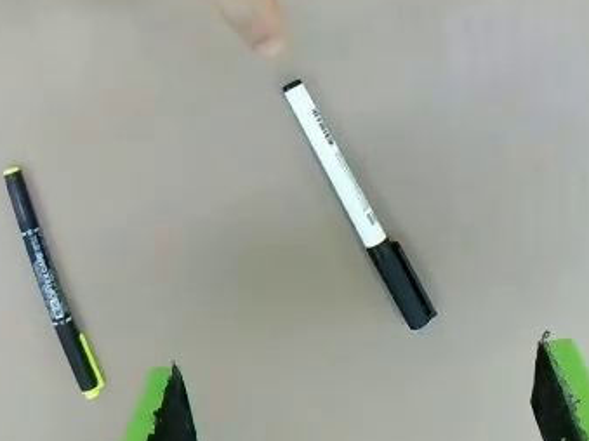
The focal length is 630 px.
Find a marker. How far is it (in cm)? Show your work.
Position in the image: (384, 250)
Opposite edges: (292, 84), (425, 324)
Size in the image = sqrt((425 - 292)**2 + (324 - 84)**2) = 274 px
True size ~ 13.6 cm
Distance = focal length * true size / size in the image = 630 * 13.6 / 274 = 31.3 cm
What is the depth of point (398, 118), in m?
0.30
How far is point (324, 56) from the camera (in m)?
0.29
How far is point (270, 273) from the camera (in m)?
0.32
